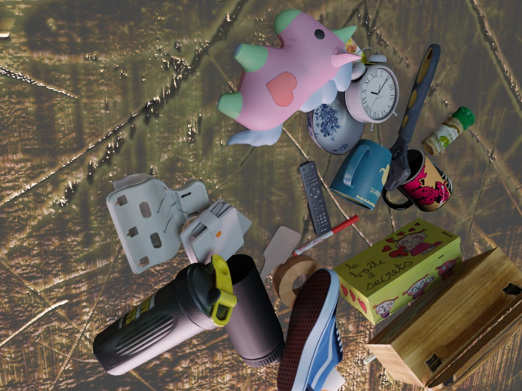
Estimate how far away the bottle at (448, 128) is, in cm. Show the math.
Endpoints: (425, 151), (471, 111)
True size ≈ 11.7 cm
Apparent size = √((471 − 425)² + (151 − 111)²) = 61 px
Focal length ≈ 500 px
Depth = focal length × true size ÷ apparent size = 500 × 11.7 ÷ 61 = 95.9 cm
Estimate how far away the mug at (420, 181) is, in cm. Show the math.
Endpoints: (425, 153), (390, 207)
True size ≈ 12.1 cm
Apparent size = √((425 − 390)² + (207 − 153)²) = 64 px
Depth = focal length × true size ÷ apparent size = 500 × 12.1 ÷ 64 = 94.5 cm
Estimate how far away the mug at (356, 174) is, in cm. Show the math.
Endpoints: (378, 143), (349, 201)
True size ≈ 10.9 cm
Apparent size = √((378 − 349)² + (201 − 143)²) = 65 px
Depth = focal length × true size ÷ apparent size = 500 × 10.9 ÷ 65 = 83.8 cm
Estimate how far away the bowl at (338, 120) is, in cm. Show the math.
Endpoints: (320, 104), (351, 149)
True size ≈ 8.9 cm
Apparent size = √((351 − 320)² + (149 − 104)²) = 55 px
Depth = focal length × true size ÷ apparent size = 500 × 8.9 ÷ 55 = 80.9 cm
